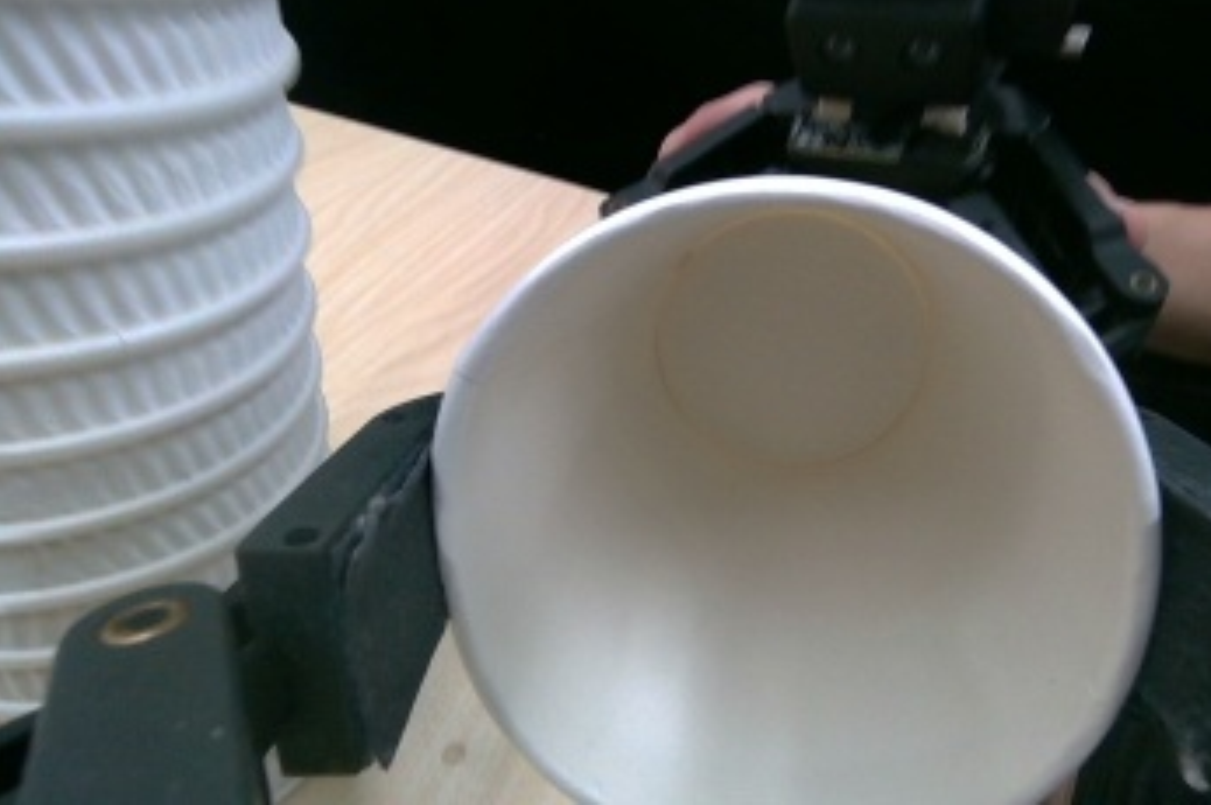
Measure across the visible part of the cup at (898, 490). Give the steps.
True span ≈ 7.2 cm
Opposite edges: (439, 490), (1156, 490)
Apparent span = 1156 - 439 = 717 px
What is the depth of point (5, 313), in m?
0.095
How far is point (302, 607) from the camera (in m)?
0.065
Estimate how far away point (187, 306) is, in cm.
10.9
